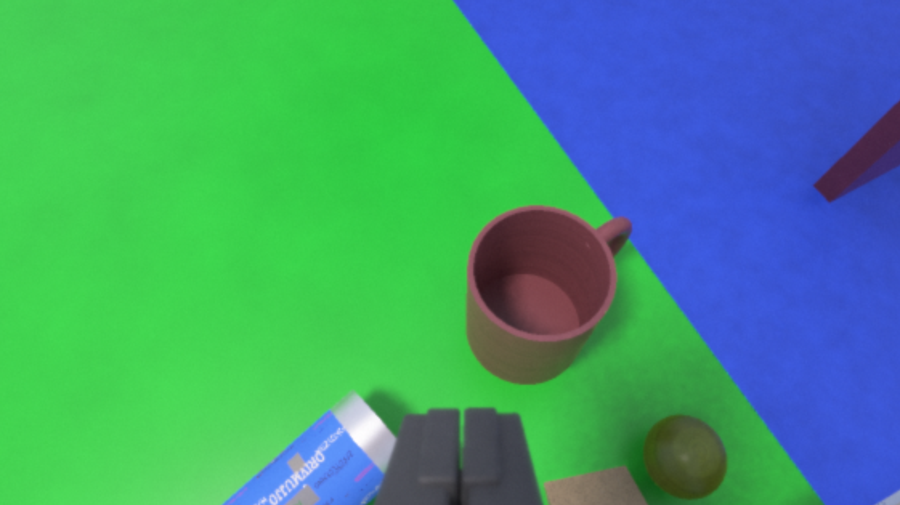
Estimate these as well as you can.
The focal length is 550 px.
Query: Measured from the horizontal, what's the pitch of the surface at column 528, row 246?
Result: 90 degrees
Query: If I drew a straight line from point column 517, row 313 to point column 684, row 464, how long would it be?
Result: 0.126 m
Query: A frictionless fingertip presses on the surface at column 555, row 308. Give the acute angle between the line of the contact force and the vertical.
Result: 0 degrees
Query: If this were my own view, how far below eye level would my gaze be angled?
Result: 63 degrees
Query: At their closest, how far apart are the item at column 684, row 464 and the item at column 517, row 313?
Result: 0.055 m
